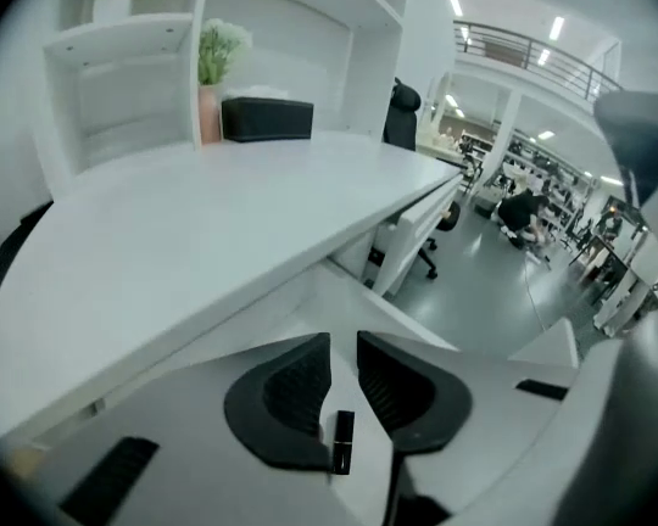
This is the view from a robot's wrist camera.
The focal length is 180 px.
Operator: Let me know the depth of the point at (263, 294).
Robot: Approximately 9.4 centimeters
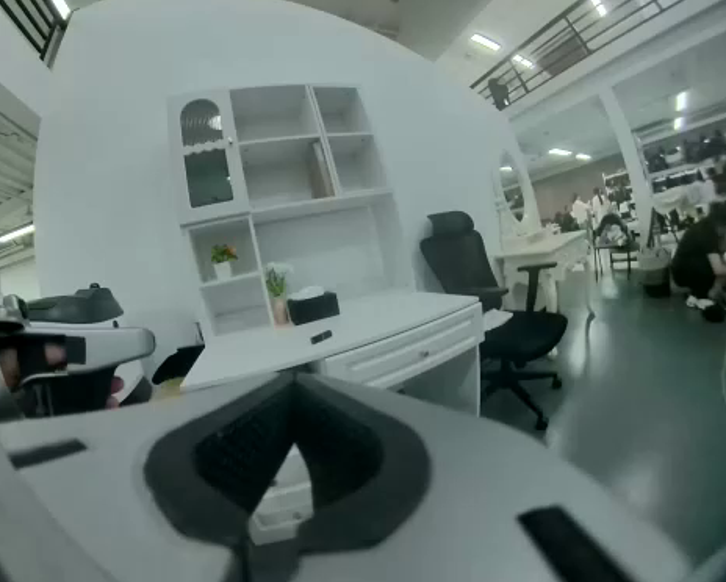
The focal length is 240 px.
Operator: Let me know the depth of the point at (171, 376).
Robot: Approximately 69.8 centimeters
